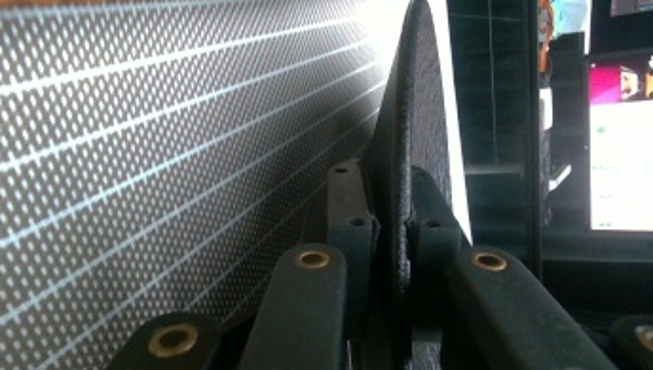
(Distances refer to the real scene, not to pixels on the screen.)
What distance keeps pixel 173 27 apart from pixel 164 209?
0.160 ft

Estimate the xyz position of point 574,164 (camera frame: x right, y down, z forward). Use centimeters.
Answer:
(94.3, -7.9, 152.6)

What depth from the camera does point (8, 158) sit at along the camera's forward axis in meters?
0.078

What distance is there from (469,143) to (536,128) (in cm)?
64.0

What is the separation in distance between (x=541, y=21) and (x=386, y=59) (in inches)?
42.48

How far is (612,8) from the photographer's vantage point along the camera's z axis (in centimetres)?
126.5

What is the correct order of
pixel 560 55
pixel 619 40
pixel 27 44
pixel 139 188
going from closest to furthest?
1. pixel 27 44
2. pixel 139 188
3. pixel 619 40
4. pixel 560 55

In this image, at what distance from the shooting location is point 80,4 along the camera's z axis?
0.090 metres

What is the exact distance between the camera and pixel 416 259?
8.0 cm

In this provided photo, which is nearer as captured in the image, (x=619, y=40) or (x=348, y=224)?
(x=348, y=224)

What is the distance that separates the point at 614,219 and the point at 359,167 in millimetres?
1682

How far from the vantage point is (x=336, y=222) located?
82 millimetres

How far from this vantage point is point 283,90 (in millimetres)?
156

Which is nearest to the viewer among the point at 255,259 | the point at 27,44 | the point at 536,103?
the point at 27,44

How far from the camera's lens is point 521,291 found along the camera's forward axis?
0.209 ft

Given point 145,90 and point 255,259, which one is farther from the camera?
point 255,259

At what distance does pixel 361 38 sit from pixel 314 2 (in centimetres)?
4.9

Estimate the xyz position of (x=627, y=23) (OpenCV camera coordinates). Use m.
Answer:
(0.960, -0.515, 1.269)

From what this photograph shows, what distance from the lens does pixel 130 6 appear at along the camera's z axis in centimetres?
10.0

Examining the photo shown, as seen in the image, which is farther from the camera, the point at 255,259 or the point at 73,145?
the point at 255,259

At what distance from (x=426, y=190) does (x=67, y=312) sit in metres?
0.081

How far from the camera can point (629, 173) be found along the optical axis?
1.393 meters

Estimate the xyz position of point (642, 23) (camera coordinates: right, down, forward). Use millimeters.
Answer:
(999, -510, 1255)
